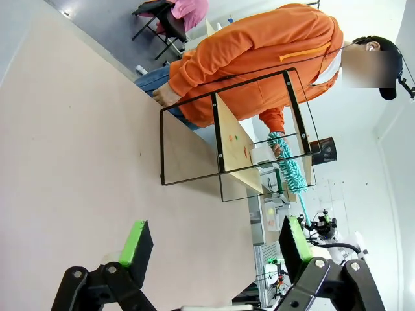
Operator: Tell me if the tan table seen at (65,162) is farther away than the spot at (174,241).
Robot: Nope.
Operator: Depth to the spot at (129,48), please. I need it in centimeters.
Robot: Somewhere near 199.1 cm.
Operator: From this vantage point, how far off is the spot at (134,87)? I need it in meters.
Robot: The camera is 0.522 m from the spot at (134,87).
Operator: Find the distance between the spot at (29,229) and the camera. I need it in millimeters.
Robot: It's about 217 mm away.
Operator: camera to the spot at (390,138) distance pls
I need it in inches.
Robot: 119.6 in.
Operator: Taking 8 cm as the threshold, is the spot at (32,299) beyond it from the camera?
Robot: Yep.
